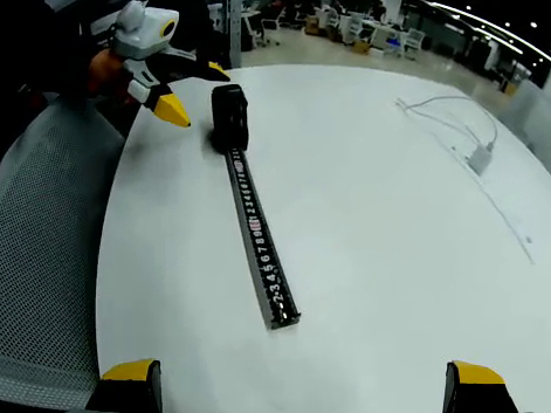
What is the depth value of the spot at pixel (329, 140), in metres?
~0.349 metres

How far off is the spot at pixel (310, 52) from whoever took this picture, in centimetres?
~313.4 centimetres

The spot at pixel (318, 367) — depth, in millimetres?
~163 millimetres

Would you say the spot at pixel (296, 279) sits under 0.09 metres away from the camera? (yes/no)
no

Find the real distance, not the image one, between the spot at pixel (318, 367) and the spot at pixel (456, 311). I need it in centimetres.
~15.4 centimetres

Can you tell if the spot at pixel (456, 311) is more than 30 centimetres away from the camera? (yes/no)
no

